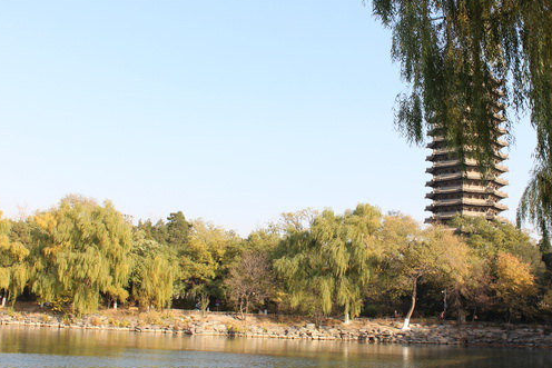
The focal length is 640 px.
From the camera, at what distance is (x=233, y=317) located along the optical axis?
4202 cm

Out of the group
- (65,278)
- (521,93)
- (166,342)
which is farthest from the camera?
(65,278)

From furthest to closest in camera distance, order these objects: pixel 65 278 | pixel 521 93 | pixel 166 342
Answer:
pixel 65 278
pixel 166 342
pixel 521 93

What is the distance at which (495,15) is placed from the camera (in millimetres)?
6084

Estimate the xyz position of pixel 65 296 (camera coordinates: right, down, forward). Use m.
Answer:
(-12.07, 6.49, 38.20)

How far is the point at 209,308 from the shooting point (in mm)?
50693

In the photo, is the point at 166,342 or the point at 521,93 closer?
the point at 521,93

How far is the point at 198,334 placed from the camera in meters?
38.1

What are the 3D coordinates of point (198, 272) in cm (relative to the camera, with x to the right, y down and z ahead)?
(-530, 618, 4503)

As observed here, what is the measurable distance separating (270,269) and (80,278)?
1244 cm

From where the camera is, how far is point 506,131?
6202mm

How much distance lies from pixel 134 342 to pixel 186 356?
21.6ft

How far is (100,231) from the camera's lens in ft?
124

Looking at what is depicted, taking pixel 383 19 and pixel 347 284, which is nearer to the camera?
pixel 383 19

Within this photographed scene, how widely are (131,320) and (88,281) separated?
4.02 metres

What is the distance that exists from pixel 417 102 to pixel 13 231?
43186 mm

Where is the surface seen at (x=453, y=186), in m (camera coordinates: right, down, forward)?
(18.97, 0.24, 66.88)

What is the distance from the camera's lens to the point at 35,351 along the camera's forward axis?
68.6 ft

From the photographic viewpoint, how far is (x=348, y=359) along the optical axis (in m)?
23.4

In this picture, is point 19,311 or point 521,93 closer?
point 521,93

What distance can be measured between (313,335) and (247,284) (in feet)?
19.9

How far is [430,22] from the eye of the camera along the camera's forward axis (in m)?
6.05

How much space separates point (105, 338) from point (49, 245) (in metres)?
10.9
